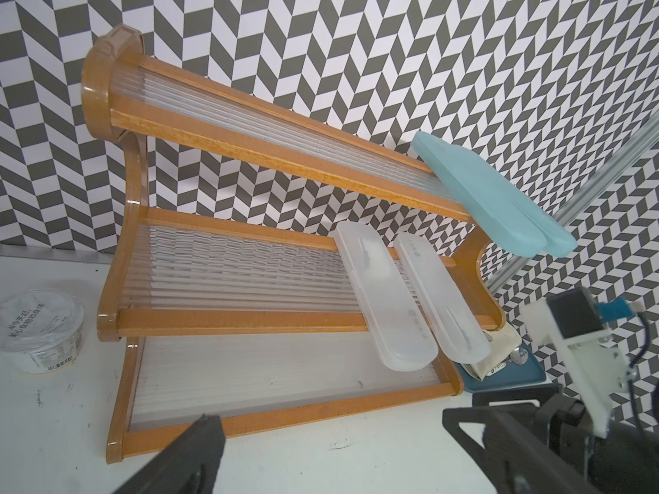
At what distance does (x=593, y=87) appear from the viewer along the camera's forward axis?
0.48 meters

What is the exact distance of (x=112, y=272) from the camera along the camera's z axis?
0.711 feet

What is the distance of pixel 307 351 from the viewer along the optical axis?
42.3 centimetres

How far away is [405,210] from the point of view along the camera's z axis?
0.55m

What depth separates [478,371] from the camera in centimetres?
52.9

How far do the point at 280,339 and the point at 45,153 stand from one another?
354mm

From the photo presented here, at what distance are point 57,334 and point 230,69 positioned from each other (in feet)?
1.03

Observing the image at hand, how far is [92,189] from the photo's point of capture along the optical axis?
1.215 feet

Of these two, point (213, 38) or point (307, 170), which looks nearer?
point (307, 170)

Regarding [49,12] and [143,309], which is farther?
[49,12]

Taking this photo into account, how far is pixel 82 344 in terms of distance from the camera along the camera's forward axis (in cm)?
32.5

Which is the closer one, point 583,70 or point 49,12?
point 49,12

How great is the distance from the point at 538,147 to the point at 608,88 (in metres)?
0.13

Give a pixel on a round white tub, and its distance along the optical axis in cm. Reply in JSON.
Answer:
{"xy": [32, 324], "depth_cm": 27.2}

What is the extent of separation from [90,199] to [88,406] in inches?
9.40

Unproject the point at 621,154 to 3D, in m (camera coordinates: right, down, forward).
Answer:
(0.648, -0.194, 0.608)

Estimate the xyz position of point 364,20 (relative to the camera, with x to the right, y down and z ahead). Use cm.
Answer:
(4.1, -24.6, 33.5)

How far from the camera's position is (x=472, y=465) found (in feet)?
1.35
